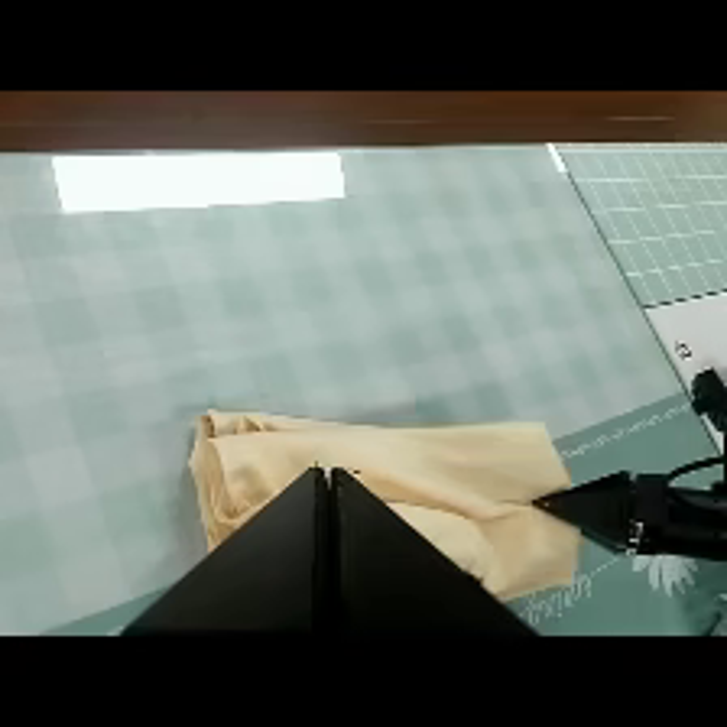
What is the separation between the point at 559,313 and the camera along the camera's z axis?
89.3 centimetres

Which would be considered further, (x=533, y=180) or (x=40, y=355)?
(x=533, y=180)

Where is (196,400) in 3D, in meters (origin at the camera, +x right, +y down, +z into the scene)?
(-0.113, 0.020, 0.617)

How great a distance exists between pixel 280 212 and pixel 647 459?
1.588 feet

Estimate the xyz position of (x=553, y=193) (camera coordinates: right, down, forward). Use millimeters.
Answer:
(271, -231, 985)

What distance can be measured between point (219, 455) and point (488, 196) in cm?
50.6

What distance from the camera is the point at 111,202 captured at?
25.66 inches

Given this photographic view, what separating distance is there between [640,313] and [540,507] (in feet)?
1.398

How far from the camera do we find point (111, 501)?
55.2 centimetres

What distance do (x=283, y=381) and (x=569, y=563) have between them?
287mm

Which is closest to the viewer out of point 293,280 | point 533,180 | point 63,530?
point 63,530

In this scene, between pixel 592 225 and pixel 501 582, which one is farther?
pixel 592 225

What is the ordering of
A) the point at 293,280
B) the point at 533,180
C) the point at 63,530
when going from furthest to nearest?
1. the point at 533,180
2. the point at 293,280
3. the point at 63,530

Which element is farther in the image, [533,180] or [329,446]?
[533,180]

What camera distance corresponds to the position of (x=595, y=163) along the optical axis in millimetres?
1065

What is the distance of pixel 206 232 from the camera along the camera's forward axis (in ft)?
2.260

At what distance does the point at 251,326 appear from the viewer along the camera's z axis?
0.672 m

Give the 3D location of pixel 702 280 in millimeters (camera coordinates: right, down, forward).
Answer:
(503, -132, 1078)

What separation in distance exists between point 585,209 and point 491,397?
1.201 feet

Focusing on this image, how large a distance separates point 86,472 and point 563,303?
0.582m

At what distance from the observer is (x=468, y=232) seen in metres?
0.871

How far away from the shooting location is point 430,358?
761 mm

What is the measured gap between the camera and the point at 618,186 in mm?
1070
